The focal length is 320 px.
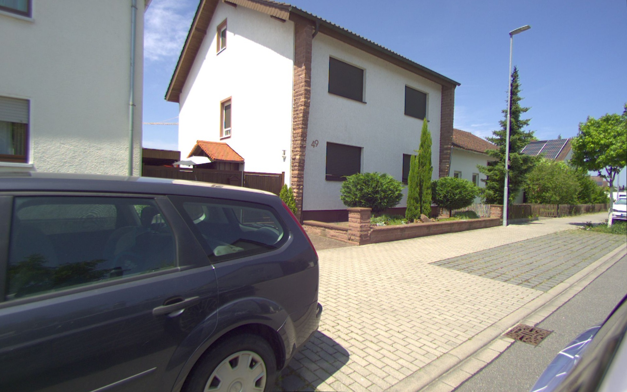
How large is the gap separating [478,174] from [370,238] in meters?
14.0

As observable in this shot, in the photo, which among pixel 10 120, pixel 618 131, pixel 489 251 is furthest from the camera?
pixel 618 131

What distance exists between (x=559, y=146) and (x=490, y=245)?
99.0ft

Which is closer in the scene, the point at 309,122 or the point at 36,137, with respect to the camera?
the point at 36,137

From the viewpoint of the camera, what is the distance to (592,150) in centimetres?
1446

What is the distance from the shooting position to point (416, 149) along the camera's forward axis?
12.4m

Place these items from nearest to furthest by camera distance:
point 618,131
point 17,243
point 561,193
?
point 17,243 → point 618,131 → point 561,193

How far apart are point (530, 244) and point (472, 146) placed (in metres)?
10.4

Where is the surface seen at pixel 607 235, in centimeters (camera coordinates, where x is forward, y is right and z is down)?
(1157, 1064, 149)

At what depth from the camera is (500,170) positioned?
46.2 ft

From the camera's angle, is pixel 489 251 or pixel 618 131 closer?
pixel 489 251

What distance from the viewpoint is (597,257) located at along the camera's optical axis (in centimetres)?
761

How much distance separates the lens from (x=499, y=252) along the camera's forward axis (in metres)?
7.81

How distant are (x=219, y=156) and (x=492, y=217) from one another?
1112 centimetres

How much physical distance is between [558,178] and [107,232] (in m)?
25.2

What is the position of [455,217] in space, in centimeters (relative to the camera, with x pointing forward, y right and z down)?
(1274, 574, 96)

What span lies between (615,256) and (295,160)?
871 cm

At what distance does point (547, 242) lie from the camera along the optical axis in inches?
374

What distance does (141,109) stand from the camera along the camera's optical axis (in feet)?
25.5

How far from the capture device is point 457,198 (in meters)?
12.8

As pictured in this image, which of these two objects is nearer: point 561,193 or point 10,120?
point 10,120

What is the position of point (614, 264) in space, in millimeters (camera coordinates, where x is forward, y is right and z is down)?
(7053, 6648, 1513)

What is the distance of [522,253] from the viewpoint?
7900mm
